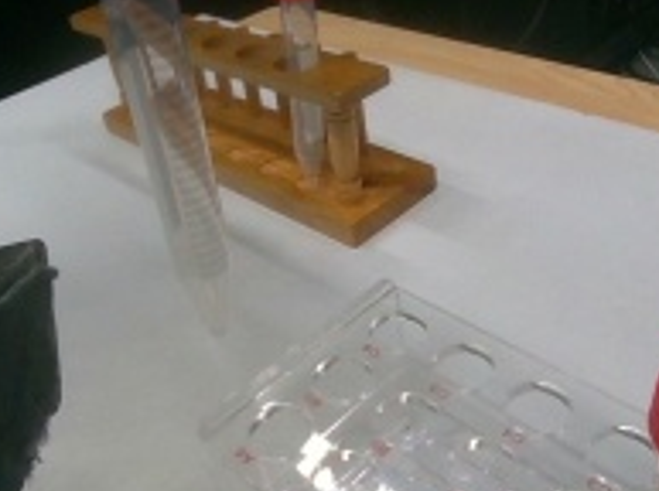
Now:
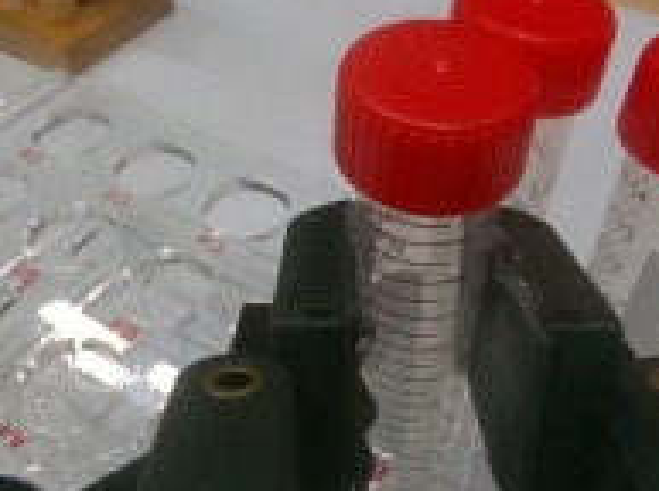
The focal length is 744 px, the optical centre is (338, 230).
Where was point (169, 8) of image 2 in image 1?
[432, 186]
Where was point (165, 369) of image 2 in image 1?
out of view
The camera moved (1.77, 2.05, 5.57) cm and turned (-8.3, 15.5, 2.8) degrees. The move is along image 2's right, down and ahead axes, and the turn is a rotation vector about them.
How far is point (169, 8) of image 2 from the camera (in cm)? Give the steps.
In image 1: (432, 186)
Lens distortion: small
Without the rotation = (432, 186) rotated by (8.3, -15.5, -2.8) degrees = (224, 76)
Parallax in y = 76 - 8 = 68 px
Pixels from centre = 76 - 230 = -154 px
Depth = (focal length * move down - pixels from centre * move ahead) / parallax = (744 * 2.05 - (-154) * 5.57) / 68 = (1525.2 - (-857.78)) / 68 = 2382.98 / 68 = 35.0 cm
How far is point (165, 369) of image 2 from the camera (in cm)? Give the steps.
In image 1: out of view, so can't triangulate
Depth: about 12.0 cm
